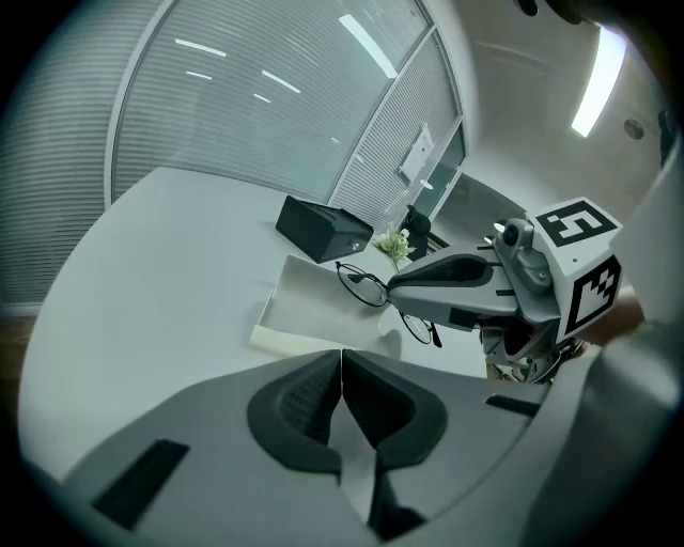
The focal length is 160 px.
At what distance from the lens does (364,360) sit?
0.299 feet

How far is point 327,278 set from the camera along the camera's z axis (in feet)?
0.672

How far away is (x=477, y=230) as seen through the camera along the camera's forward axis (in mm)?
2315

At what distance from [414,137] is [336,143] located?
2.675ft

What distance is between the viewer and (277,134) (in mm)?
560

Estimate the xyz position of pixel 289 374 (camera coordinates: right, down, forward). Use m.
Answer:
(-0.025, 0.048, 0.067)

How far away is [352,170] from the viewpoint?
0.948 m

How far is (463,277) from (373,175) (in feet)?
3.945

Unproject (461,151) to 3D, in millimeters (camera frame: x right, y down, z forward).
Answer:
(1788, -1847, 1763)

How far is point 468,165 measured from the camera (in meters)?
1.989

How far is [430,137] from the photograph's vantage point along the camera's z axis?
1127 millimetres

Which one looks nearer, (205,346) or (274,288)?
(205,346)

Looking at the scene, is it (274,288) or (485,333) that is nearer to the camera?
(485,333)

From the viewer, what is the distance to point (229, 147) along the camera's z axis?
1.569 ft

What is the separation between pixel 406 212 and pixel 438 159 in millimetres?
752

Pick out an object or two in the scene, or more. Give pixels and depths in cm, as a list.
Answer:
- case (311, 311): 20.2 cm

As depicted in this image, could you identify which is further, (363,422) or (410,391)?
(363,422)

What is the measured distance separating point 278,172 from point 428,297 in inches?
33.70
